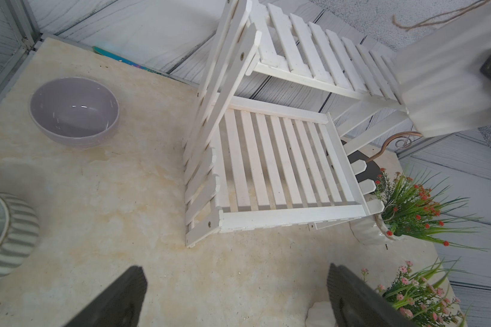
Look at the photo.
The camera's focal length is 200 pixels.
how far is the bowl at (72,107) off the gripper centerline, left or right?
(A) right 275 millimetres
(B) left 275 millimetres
(B)
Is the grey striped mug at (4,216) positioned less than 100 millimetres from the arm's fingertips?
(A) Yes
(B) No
(B)
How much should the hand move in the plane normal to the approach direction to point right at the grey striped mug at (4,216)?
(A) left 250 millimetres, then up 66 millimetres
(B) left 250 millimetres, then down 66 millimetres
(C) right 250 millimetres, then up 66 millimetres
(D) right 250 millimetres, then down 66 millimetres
(B)
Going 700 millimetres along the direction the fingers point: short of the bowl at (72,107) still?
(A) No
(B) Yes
(A)
